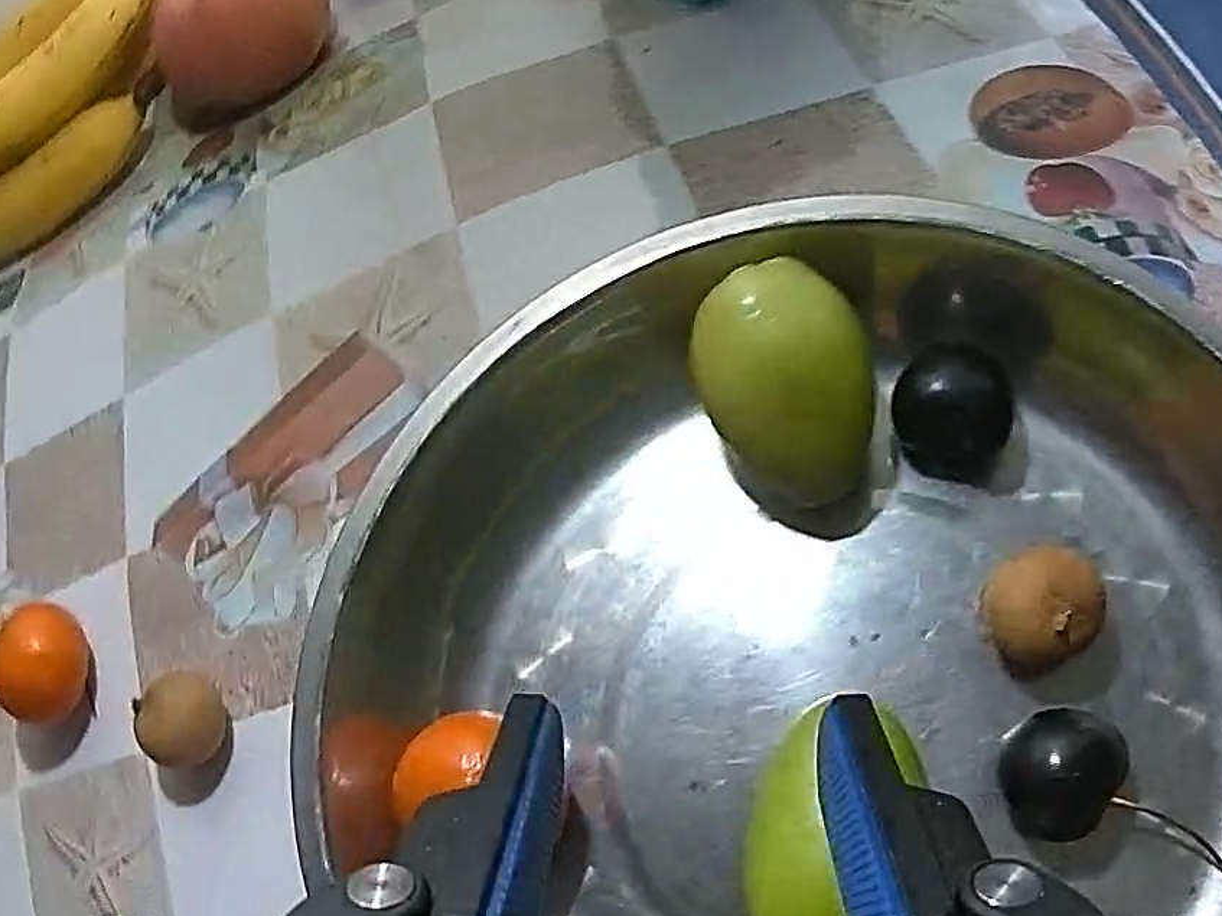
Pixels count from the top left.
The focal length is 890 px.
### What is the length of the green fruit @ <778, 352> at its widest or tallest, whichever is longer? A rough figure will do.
55 millimeters

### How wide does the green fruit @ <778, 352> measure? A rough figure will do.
37 millimeters

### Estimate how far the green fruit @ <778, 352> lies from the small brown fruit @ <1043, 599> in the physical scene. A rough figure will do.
74 millimeters

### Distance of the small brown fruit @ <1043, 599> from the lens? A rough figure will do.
165 millimeters

